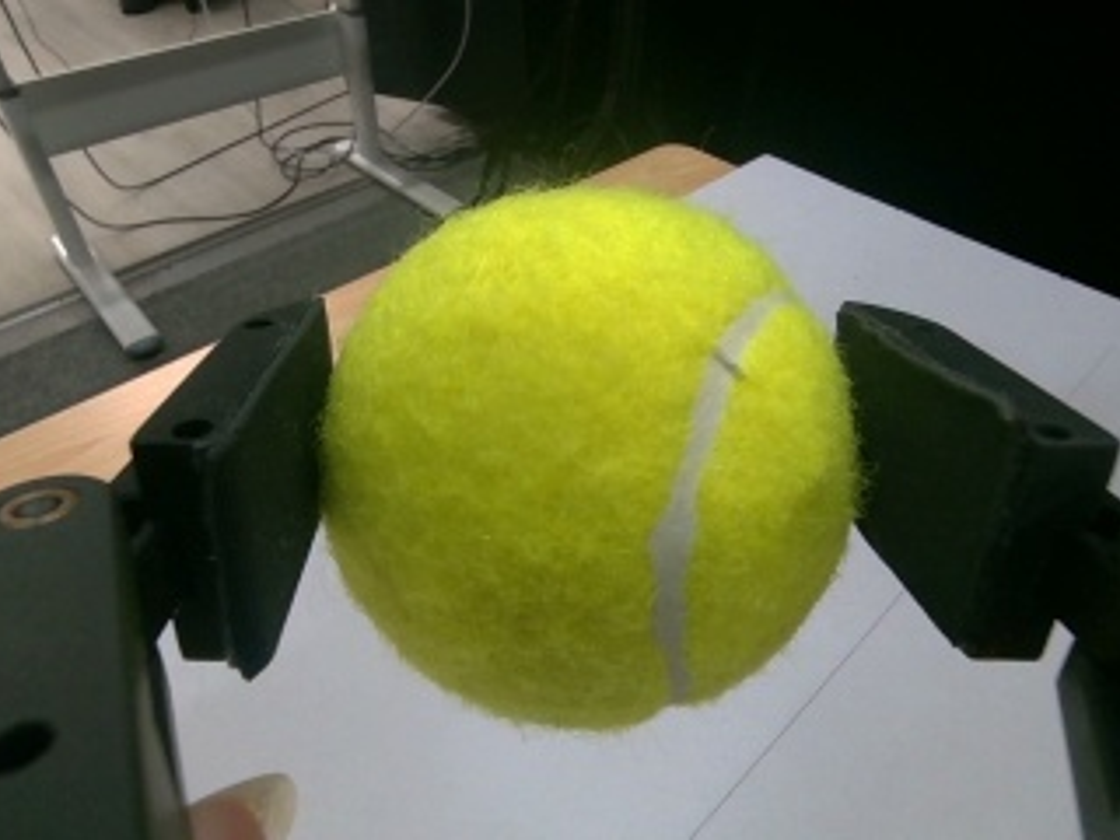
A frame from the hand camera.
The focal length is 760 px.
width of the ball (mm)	68
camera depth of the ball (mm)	82
